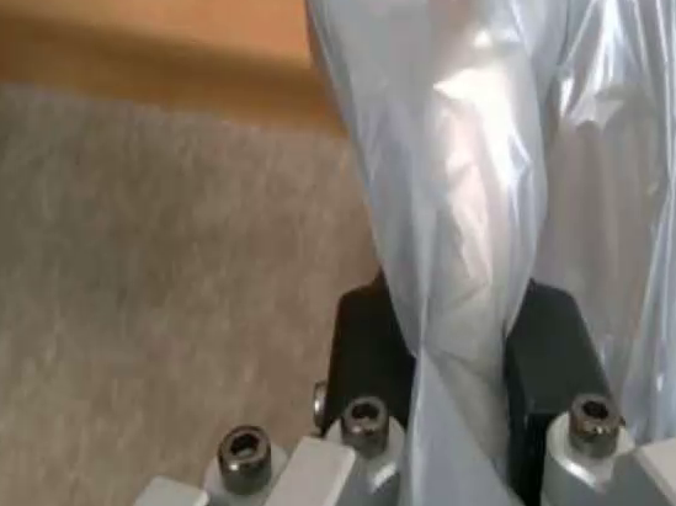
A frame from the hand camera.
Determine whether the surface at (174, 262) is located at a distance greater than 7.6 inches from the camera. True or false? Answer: true
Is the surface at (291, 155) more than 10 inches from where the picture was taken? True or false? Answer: true
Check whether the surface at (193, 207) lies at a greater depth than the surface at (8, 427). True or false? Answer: true
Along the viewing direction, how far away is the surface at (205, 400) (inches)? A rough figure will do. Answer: The estimated depth of the surface at (205, 400) from the camera is 15 inches.
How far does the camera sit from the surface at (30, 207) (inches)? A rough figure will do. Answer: The distance from the camera to the surface at (30, 207) is 16 inches.
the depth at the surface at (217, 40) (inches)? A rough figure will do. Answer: In camera coordinates, the surface at (217, 40) has a depth of 16 inches.
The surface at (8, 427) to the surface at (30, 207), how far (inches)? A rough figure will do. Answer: The surface at (30, 207) lies at a distance from the surface at (8, 427) of about 4 inches.
